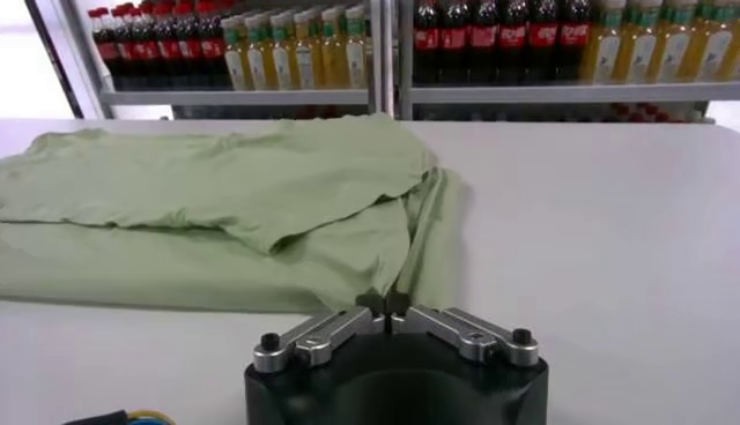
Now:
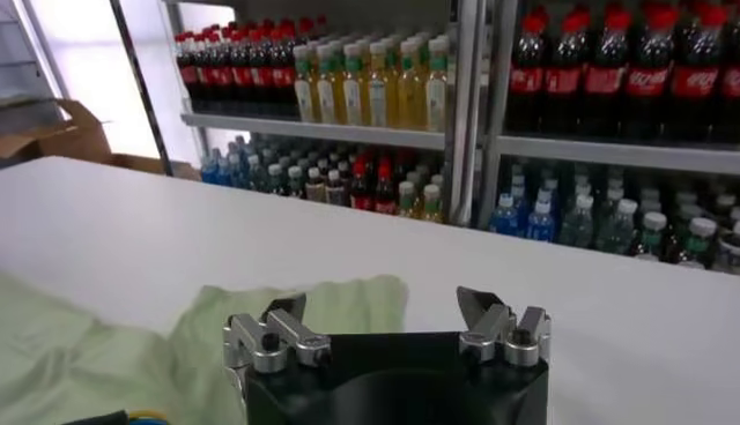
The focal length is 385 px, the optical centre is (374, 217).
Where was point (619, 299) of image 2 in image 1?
[497, 138]
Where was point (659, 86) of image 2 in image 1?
[521, 39]
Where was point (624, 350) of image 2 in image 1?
[500, 154]
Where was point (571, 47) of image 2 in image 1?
[457, 12]
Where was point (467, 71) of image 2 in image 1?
[381, 30]
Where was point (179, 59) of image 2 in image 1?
[96, 35]
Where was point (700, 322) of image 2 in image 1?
[539, 141]
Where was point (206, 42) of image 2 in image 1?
[126, 17]
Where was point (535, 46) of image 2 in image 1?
[431, 12]
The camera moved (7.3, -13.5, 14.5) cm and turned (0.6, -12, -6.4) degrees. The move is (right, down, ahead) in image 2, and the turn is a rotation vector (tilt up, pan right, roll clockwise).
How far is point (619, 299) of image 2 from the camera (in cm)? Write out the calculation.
Match in image 1: (497, 138)
Lens distortion: small
With the camera's turn undone = (497, 138) rotated by (-0.6, 12, 6.4) degrees = (602, 155)
Parallax in y = 155 - 299 = -144 px
Pixels from centre = 155 - 217 = -62 px
Depth = (focal length · move down - pixels from centre · move ahead) / parallax = (385 · (-13.5) - (-62) · 14.5) / (-144) = (-5197.5 - (-899)) / (-144) = -4298.5 / (-144) = 29.9 cm
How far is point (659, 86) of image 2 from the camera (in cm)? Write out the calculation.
Match in image 1: (521, 39)
Lens distortion: small
With the camera's turn undone = (521, 39) rotated by (-0.6, 12, 6.4) degrees = (644, 47)
Parallax in y = 47 - 86 = -39 px
Pixels from centre = 47 - 217 = -170 px
Depth = (focal length · move down - pixels from centre · move ahead) / parallax = (385 · (-13.5) - (-170) · 14.5) / (-39) = (-5197.5 - (-2465)) / (-39) = -2732.5 / (-39) = 70.1 cm
